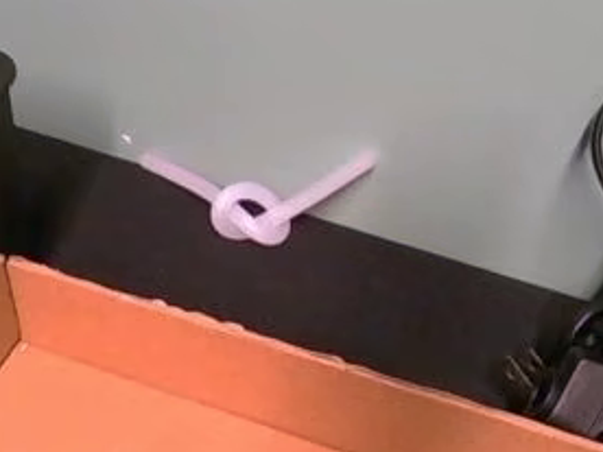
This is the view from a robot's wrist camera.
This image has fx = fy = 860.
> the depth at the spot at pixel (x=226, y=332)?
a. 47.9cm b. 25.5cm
b.
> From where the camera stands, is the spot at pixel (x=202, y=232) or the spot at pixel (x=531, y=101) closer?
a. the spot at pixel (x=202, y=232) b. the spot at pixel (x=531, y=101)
b.
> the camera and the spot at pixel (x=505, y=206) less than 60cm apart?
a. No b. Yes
b.
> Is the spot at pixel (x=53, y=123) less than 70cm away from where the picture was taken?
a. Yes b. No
a.
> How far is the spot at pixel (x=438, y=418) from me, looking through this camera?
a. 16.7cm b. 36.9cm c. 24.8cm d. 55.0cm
c.
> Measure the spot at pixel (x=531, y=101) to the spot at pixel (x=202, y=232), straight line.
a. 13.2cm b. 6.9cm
a.
